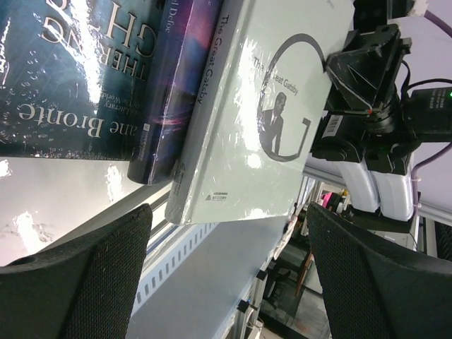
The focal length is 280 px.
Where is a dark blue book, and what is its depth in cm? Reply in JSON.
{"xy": [188, 21], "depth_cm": 15.0}
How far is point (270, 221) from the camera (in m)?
0.716
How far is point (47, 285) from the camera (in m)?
0.064
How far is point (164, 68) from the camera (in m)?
0.155
